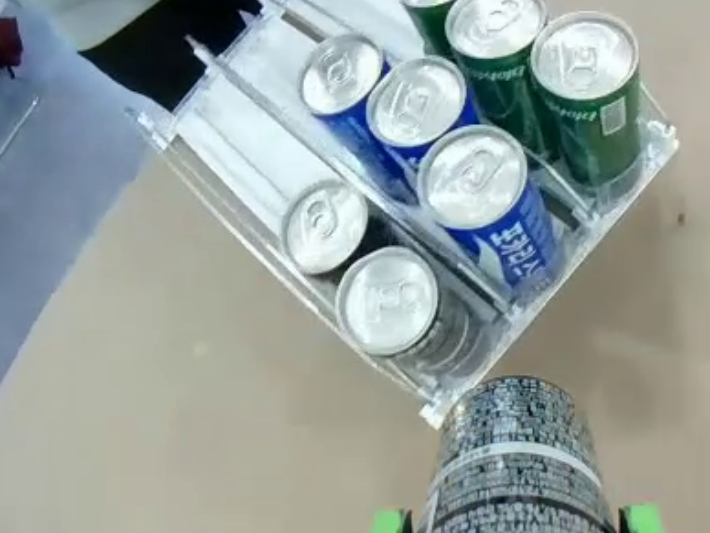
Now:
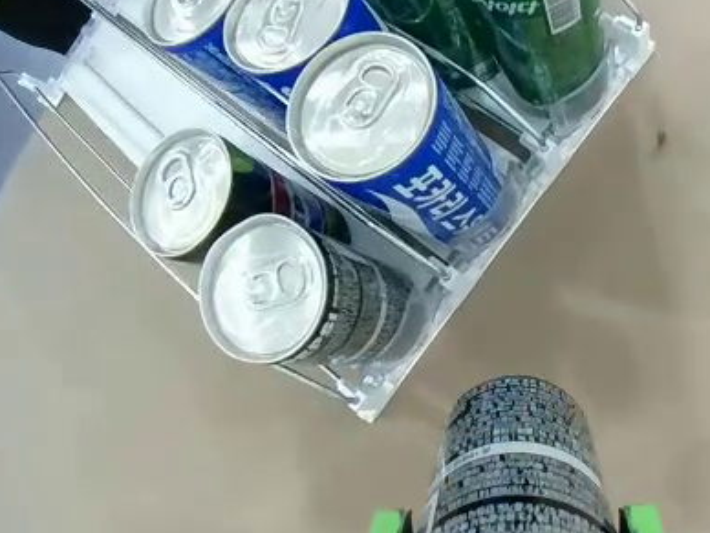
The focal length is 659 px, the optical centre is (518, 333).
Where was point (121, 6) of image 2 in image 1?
[234, 67]
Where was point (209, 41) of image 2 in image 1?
[351, 115]
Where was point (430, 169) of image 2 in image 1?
[516, 225]
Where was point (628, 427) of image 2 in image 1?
[644, 442]
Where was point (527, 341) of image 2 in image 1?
[568, 370]
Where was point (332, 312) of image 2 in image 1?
[437, 320]
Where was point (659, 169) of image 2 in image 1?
[679, 241]
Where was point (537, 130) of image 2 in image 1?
[586, 205]
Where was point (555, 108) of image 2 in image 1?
[601, 190]
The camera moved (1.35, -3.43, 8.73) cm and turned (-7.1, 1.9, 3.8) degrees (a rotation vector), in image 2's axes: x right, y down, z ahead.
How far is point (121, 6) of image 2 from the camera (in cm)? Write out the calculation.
In image 1: (234, 67)
Lens distortion: too large to triangulate
Depth ~ 38.5 cm
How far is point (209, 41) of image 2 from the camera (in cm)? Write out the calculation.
In image 1: (351, 115)
Lens distortion: too large to triangulate
Depth ~ 22.0 cm
